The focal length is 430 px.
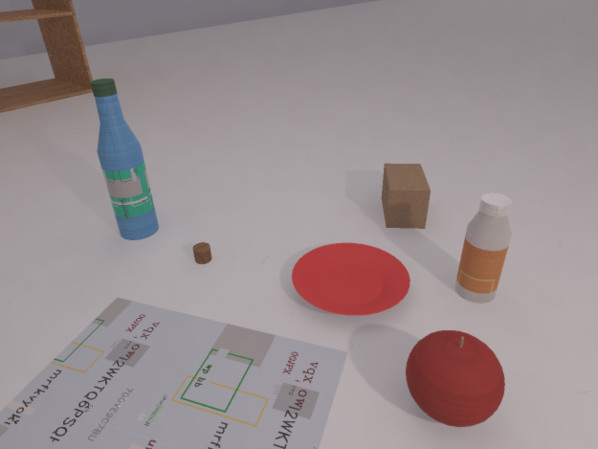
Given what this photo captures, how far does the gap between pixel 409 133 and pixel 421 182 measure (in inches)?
16.08

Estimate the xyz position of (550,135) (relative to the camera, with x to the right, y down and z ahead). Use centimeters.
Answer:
(56.0, -19.8, 98.7)

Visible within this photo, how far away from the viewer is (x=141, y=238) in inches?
25.88

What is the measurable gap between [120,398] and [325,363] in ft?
0.67

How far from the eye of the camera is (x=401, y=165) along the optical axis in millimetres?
709

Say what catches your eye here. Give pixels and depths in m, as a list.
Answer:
- box [405, 195]: 0.638 m
- plate [350, 279]: 0.557 m
- cylinder [202, 253]: 0.589 m

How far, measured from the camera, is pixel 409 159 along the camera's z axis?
35.19 inches

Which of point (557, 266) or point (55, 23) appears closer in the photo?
point (557, 266)

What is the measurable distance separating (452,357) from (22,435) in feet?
1.26

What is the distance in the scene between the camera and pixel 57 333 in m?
0.49

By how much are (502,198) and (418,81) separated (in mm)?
1081

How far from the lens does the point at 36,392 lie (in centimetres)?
42.0

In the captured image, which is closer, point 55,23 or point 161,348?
point 161,348

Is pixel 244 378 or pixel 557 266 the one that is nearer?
pixel 244 378

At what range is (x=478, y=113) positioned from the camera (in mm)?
1138

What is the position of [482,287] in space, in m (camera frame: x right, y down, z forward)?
(0.212, 0.073, 0.507)

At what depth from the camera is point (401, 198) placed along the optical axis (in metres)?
0.64

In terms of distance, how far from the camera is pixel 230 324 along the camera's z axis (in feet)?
1.63
